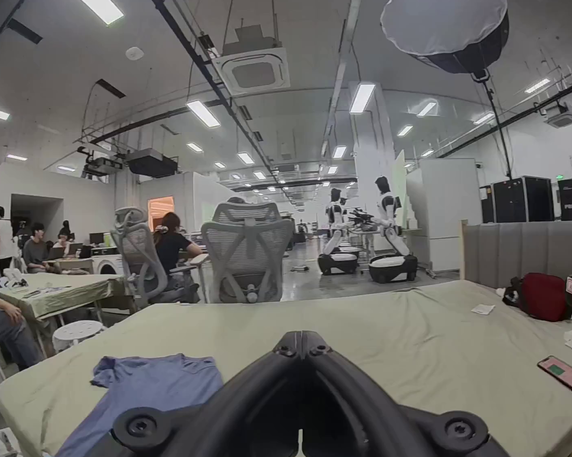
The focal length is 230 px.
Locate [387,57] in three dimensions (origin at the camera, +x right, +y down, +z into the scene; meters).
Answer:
(2.340, -4.141, 4.184)

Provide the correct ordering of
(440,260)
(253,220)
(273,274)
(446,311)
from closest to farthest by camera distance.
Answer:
1. (446,311)
2. (253,220)
3. (273,274)
4. (440,260)

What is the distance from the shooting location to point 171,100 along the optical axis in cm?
480.4

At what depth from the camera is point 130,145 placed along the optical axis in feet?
19.773

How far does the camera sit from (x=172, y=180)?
6.785 meters

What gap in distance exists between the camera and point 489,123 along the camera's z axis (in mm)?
4786

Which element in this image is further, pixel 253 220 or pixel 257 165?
pixel 257 165

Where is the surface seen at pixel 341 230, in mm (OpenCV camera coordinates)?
(979, 41, 4004)

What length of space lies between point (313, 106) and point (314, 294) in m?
5.874

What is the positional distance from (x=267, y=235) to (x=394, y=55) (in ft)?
18.629

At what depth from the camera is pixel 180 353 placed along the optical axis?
2.184 ft

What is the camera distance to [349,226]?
383.3cm

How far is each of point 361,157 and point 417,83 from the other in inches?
114.02

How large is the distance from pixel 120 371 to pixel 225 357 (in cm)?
34.9

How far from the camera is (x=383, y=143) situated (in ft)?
18.866

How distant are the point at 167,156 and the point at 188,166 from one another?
2.814ft

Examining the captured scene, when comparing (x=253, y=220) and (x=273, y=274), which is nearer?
(x=253, y=220)

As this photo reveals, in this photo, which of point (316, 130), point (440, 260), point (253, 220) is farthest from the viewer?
point (316, 130)

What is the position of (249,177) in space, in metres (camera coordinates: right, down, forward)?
(-1.349, -1.890, 8.350)

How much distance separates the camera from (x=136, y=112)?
509.4 cm

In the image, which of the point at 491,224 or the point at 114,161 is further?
the point at 114,161

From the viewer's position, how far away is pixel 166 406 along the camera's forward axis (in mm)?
392

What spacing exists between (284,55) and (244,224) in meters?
2.740
